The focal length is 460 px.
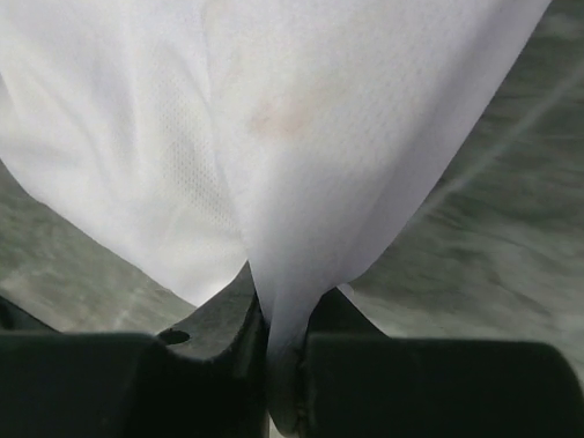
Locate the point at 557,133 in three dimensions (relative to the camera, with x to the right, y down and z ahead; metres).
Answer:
(0.076, -0.025, 0.126)

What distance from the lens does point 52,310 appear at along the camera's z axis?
0.422 m

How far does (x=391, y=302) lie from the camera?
0.202 meters

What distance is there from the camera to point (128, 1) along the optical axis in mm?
151

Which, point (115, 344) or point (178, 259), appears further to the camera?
point (178, 259)

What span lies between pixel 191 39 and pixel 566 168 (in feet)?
0.404

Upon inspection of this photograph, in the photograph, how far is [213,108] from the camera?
147 millimetres

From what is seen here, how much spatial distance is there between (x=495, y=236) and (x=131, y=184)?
135 mm

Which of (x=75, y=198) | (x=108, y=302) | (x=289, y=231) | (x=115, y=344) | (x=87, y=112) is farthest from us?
(x=108, y=302)

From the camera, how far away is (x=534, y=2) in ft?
0.350

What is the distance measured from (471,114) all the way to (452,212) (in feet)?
0.140

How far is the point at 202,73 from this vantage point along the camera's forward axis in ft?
0.482

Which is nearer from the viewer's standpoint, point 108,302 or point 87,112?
point 87,112

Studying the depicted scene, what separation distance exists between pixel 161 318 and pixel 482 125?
0.259 metres

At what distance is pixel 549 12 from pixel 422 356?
0.372 feet

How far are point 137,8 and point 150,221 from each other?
0.077 m

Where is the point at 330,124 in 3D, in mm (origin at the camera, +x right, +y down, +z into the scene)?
(10, -25, 120)

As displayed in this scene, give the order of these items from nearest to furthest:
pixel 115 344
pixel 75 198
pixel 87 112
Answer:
pixel 115 344 < pixel 87 112 < pixel 75 198

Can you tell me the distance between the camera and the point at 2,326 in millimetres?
496

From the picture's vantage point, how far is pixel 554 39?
11.3 cm

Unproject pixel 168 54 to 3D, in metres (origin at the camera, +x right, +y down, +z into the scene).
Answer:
(-0.042, -0.055, 0.151)

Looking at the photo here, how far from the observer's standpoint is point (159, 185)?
166mm

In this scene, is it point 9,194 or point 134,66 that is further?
point 9,194
